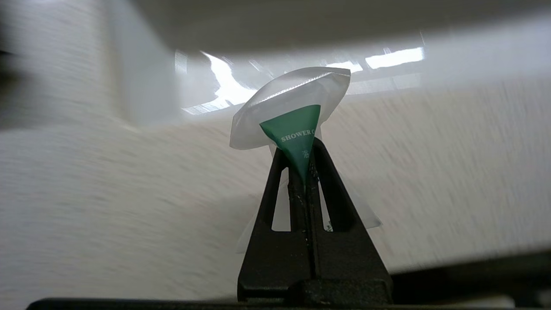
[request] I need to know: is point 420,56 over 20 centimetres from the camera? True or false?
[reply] true
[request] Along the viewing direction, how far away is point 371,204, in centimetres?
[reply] around 20.5 centimetres
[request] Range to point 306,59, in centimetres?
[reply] around 33.5 centimetres
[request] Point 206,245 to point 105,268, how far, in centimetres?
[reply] around 7.3 centimetres
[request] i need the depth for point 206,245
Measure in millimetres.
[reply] around 202 millimetres
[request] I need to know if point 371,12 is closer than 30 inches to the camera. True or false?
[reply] true
